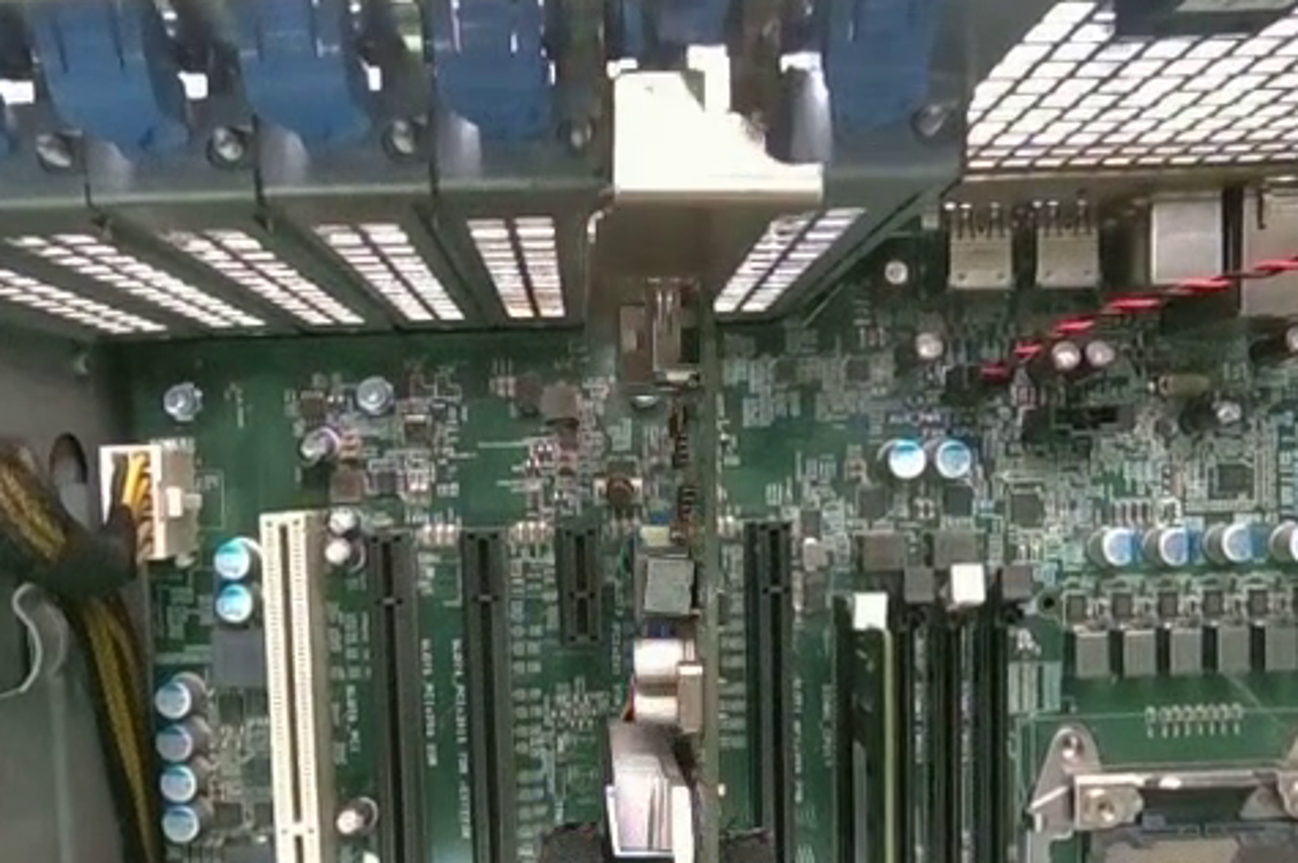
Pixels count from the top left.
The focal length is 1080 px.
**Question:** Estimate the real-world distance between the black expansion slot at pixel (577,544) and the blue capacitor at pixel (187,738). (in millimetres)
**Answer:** 94

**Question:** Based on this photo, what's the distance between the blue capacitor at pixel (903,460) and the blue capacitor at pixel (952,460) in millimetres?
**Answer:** 11

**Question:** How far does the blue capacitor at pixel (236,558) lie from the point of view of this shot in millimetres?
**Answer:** 230

